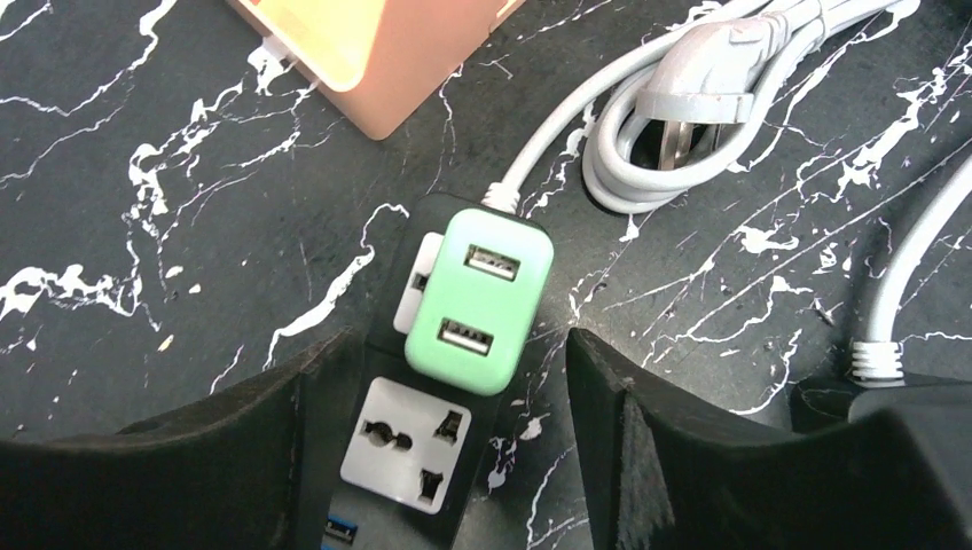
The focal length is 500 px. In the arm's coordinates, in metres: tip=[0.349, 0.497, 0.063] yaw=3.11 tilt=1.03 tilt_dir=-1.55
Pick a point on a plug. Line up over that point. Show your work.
Plug: pixel (481, 298)
Where the gripper would land: (460, 338)
Offset right in the image ~ 0.010 m
Offset up in the image ~ 0.007 m
Image right, in the arm's axes = (cos(yaw), sin(yaw)) = (cos(3.11), sin(3.11)) = (-1.000, 0.032)
Image up, in the arm's axes = (-sin(yaw), cos(yaw)) = (-0.032, -1.000)
Move = offset right * image right + offset up * image up = 0.010 * (-1.000, 0.032) + 0.007 * (-0.032, -1.000) = (-0.010, -0.007) m
Goal = tip + move = (0.349, 0.497) + (-0.010, -0.007) = (0.339, 0.490) m
Length of the move = sqrt((-0.010)**2 + (-0.007)**2) = 0.012 m
Lined up before the move (within 0.02 m)? 0.012 < 0.02, so yes
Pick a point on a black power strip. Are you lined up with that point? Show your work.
Black power strip: pixel (418, 460)
Where the gripper would land: (460, 338)
Offset right in the image ~ -0.014 m
Offset up in the image ~ -0.037 m
Image right, in the arm's axes = (cos(yaw), sin(yaw)) = (cos(3.11), sin(3.11)) = (-1.000, 0.032)
Image up, in the arm's axes = (-sin(yaw), cos(yaw)) = (-0.032, -1.000)
Move = offset right * image right + offset up * image up = -0.014 * (-1.000, 0.032) + (-0.037) * (-0.032, -1.000) = (0.015, 0.037) m
Goal = tip + move = (0.349, 0.497) + (0.015, 0.037) = (0.364, 0.534) m
Length of the move = sqrt(0.015**2 + 0.037**2) = 0.040 m
Lined up (within 0.02 m)? 0.040 >= 0.02, so no
